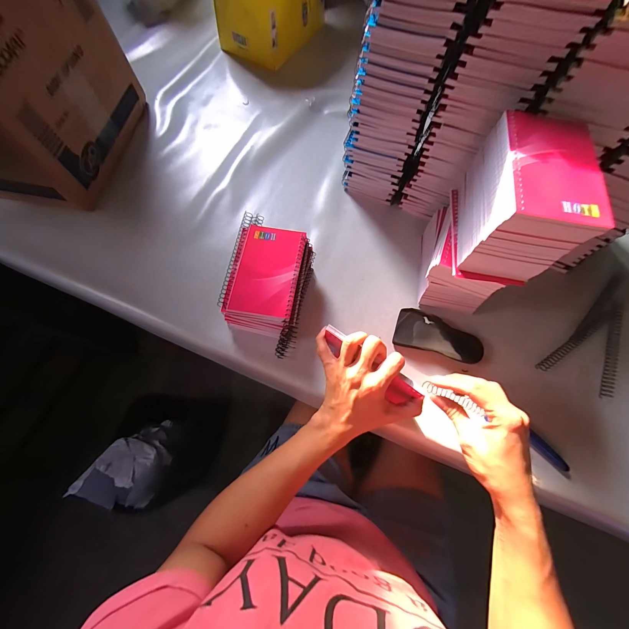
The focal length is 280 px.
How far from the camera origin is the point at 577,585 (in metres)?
1.10

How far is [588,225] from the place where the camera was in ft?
0.79

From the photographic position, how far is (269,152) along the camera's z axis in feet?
1.78

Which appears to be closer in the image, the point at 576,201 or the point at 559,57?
the point at 576,201

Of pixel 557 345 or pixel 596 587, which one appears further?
pixel 596 587

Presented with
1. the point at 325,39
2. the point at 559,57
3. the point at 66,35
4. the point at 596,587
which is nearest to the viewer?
the point at 559,57

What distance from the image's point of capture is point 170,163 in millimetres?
520

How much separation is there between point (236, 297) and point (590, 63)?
0.42m

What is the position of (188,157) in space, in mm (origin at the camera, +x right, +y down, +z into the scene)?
(-235, -293, 528)

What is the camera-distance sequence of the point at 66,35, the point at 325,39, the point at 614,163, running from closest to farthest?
the point at 614,163, the point at 66,35, the point at 325,39

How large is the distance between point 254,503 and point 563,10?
0.55 metres

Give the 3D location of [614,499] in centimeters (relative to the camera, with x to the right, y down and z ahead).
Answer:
(36.3, 22.4, 34.3)

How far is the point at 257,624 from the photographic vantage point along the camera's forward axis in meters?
0.19

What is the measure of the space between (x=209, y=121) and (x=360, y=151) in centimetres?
32.1

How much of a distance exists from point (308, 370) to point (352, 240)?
0.23 meters

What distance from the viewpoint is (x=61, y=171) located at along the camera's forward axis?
42.6 centimetres

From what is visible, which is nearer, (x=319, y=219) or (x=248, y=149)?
(x=319, y=219)

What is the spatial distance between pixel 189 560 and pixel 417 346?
348 mm

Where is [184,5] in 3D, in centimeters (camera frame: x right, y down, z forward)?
(-31.0, -73.6, 67.6)

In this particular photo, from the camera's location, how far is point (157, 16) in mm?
649

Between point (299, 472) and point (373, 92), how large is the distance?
460mm

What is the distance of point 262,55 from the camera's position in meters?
0.59

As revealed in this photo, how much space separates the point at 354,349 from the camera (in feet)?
1.04
